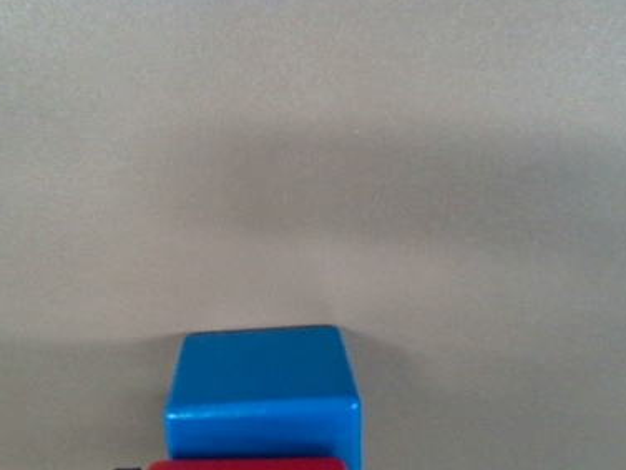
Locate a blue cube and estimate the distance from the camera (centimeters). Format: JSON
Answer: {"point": [263, 391], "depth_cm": 16.4}
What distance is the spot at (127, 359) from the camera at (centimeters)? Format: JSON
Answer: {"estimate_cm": 19.8}
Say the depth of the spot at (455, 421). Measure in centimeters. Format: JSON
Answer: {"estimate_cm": 21.3}
